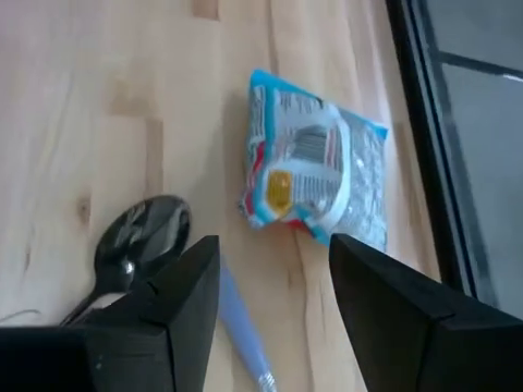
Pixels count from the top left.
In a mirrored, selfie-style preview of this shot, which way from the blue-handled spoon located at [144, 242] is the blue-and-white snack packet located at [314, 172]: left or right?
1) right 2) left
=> 2
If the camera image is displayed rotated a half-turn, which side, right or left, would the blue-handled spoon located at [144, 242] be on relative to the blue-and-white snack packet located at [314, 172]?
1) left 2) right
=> 2
